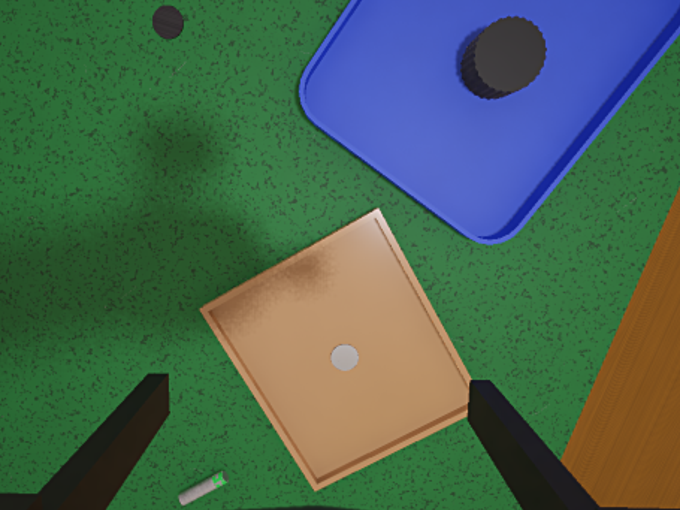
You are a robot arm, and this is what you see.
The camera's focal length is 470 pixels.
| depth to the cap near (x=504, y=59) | 30.7 cm. |
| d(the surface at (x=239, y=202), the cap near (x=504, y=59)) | 20.6 cm. |
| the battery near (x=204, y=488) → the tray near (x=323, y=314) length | 18.0 cm. |
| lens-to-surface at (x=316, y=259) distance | 35.8 cm. |
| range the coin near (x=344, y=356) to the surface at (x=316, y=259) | 8.1 cm. |
